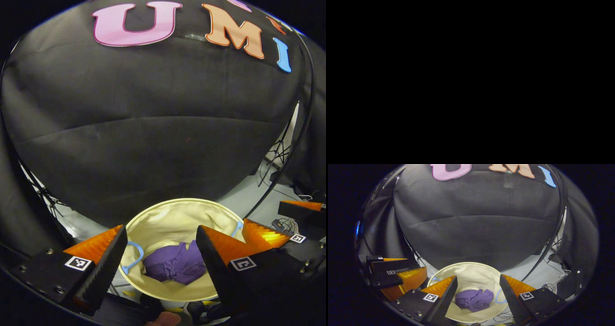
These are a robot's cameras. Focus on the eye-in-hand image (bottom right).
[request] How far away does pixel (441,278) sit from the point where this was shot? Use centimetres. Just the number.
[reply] 37.4
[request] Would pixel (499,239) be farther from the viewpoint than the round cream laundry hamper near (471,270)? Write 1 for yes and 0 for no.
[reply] 1
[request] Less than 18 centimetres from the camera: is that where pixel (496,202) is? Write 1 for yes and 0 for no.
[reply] 0
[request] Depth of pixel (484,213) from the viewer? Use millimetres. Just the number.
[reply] 462
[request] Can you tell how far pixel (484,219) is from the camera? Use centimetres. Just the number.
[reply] 48.6
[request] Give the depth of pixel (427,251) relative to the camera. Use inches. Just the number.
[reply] 24.7
